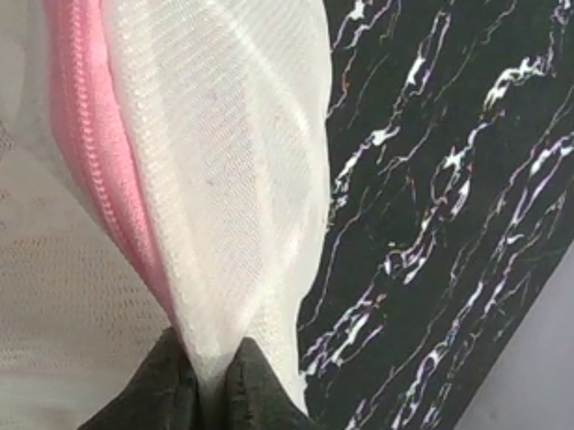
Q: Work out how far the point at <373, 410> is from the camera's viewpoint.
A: approx. 0.597 m
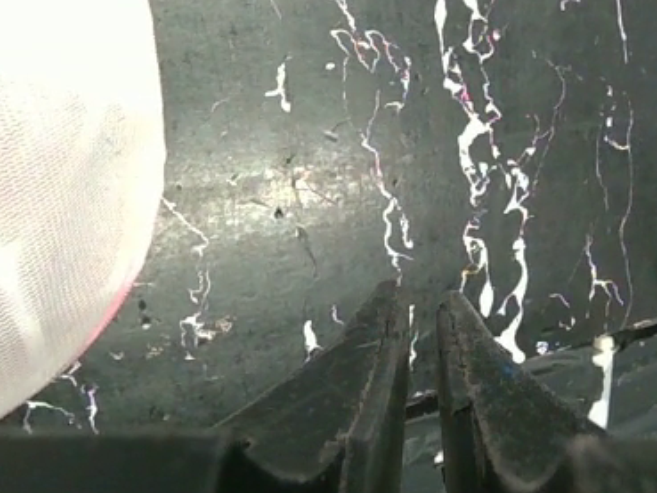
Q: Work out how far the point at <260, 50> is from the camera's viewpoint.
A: approx. 0.261 m
